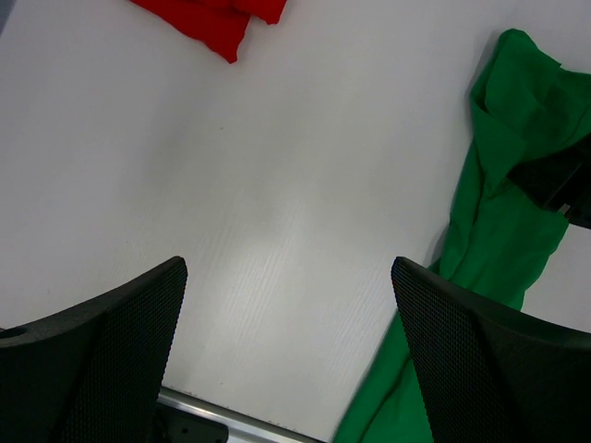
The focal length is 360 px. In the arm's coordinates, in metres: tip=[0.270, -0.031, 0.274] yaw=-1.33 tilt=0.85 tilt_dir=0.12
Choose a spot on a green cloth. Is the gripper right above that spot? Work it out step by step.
Green cloth: pixel (530, 103)
Spot straight below the gripper: (257, 231)
Error right in the image ≈ 0.310 m
Error up in the image ≈ 0.147 m
Image right, in the arm's axes = (cos(yaw), sin(yaw)) = (cos(-1.33), sin(-1.33)) = (0.238, -0.971)
Image up, in the arm's axes = (-sin(yaw), cos(yaw)) = (0.971, 0.238)
Move = error right · image right + error up · image up = 0.310 · (0.238, -0.971) + 0.147 · (0.971, 0.238) = (0.217, -0.266) m
Goal = tip + move = (0.270, -0.031) + (0.217, -0.266) = (0.487, -0.297) m
Length of the move = √(0.217² + (-0.266)²) = 0.343 m
Lined up (within 0.02 m)? 0.343 ≥ 0.02, so no
